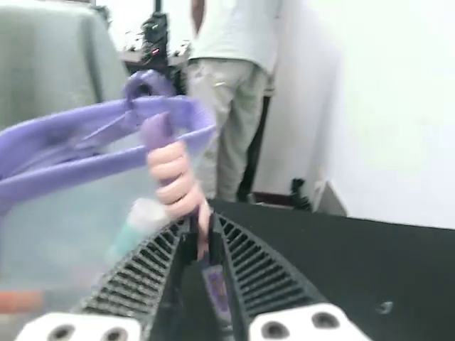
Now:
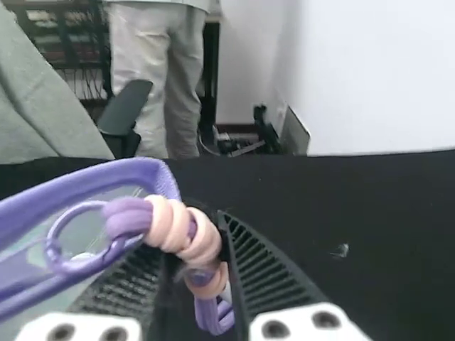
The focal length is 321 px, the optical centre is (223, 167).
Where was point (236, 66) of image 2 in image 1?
[279, 139]
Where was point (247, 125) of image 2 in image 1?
[284, 196]
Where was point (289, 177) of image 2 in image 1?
[334, 232]
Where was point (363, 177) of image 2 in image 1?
[408, 244]
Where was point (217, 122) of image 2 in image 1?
[255, 190]
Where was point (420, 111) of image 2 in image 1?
out of view
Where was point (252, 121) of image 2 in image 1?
[289, 194]
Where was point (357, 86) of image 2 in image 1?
[401, 168]
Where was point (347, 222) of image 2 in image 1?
[391, 281]
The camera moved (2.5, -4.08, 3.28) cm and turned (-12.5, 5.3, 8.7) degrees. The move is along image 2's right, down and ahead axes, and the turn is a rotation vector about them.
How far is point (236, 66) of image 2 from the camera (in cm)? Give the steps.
Same point in image 1: (279, 139)
Lens distortion: small
Without the rotation = (279, 139) rotated by (12.5, -5.3, -8.7) degrees = (240, 61)
Parallax in y = 61 − 66 = -5 px, too small to triangulate
Depth ≈ 169.8 cm
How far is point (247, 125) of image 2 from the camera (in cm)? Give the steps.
Same point in image 1: (284, 196)
Lens distortion: small
Without the rotation = (284, 196) rotated by (12.5, -5.3, -8.7) degrees = (252, 119)
Parallax in y = 119 − 125 = -6 px, too small to triangulate
Depth ≈ 189.7 cm
